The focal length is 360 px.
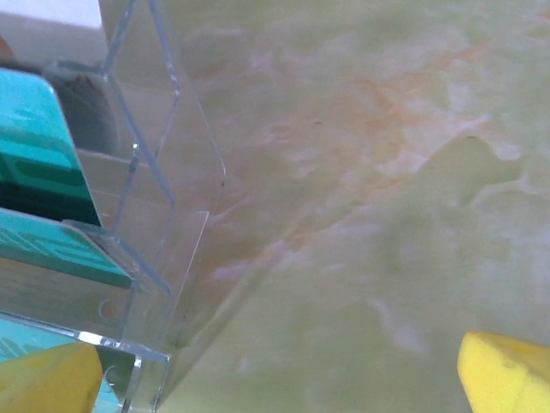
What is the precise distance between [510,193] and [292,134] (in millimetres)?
98

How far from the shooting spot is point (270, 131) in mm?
166

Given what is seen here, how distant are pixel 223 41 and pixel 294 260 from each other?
4.55 inches

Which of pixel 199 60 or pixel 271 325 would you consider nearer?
pixel 271 325

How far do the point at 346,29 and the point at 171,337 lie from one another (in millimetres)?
166

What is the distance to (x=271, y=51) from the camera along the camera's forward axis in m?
0.179

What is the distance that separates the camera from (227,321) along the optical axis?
14.2cm

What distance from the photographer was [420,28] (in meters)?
0.181

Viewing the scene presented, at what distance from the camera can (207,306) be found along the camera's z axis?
0.473 ft

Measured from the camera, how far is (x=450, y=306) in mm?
142

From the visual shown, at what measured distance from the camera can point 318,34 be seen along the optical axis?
18.2 cm

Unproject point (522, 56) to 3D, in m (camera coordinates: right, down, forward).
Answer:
(0.120, -0.072, 0.175)

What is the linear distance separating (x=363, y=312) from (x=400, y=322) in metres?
0.015

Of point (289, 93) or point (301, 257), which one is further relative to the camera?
point (289, 93)

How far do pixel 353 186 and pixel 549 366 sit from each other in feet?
0.321

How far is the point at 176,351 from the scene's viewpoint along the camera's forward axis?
0.456ft

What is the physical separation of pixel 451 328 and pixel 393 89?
0.356ft

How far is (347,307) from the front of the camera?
5.62 inches

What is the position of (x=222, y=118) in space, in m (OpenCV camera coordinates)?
(-0.024, -0.041, 0.169)

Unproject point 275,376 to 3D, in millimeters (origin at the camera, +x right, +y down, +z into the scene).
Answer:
(0, 65, 136)

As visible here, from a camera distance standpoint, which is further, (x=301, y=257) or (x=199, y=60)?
(x=199, y=60)
